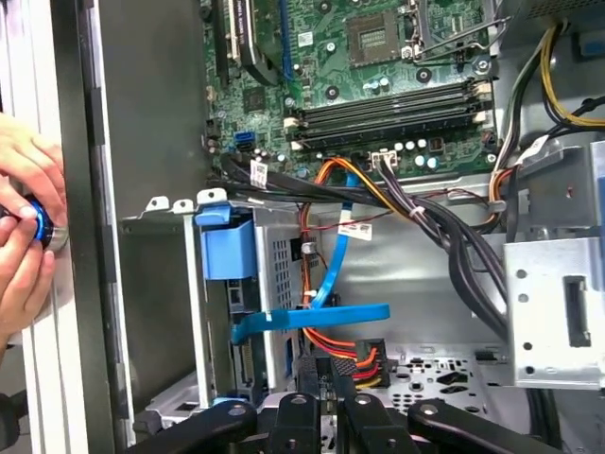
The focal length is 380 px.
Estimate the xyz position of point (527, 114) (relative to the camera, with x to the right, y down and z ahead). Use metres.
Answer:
(0.173, -0.088, 0.282)

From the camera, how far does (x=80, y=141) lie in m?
0.201

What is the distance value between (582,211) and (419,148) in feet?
0.500

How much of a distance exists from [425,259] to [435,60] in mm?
161

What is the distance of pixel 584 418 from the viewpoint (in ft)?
0.536

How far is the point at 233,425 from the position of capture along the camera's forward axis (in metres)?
0.101

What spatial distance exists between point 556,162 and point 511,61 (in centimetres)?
16.8

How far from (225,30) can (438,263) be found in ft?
0.924

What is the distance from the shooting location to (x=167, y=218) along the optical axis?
0.232 metres

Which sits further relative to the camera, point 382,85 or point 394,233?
point 394,233

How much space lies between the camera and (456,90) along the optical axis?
0.931 feet

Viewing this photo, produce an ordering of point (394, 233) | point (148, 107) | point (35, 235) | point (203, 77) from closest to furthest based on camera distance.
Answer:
point (148, 107) → point (394, 233) → point (203, 77) → point (35, 235)

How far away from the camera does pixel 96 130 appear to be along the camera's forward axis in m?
0.205

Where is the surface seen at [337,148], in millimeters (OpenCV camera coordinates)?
(31, -69, 312)

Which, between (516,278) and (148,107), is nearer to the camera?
(516,278)

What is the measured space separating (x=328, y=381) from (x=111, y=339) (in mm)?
128

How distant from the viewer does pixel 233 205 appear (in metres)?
0.194

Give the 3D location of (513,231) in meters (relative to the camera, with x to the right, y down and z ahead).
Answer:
(0.126, 0.000, 0.220)

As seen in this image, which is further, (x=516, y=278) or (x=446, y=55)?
(x=446, y=55)

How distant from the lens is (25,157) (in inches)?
15.52

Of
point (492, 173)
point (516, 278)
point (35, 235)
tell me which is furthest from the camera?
point (35, 235)

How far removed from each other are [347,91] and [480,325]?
0.732ft

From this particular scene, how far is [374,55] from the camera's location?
30.7cm
